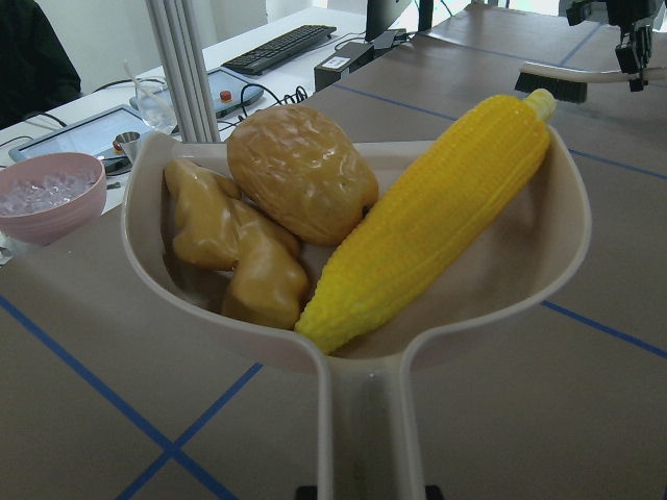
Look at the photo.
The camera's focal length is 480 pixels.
Nearer to camera: the surface at 575,235, or the surface at 106,131? Use a full sentence. Answer: Out of the surface at 575,235 and the surface at 106,131, closest to the camera is the surface at 575,235.
I'd like to know the distance between the surface at 10,225 and the corn located at 437,219. (Unit: mm) Use a full sentence. Answer: In the real scene, the surface at 10,225 and the corn located at 437,219 are separated by 759mm, point to point.
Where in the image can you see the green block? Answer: I don't see the green block anywhere in the frame.
Looking at this photo, what's the depth of the surface at 595,401 (mm)? Use a full sentence. Answer: In this image, the depth of the surface at 595,401 is roughly 496mm.
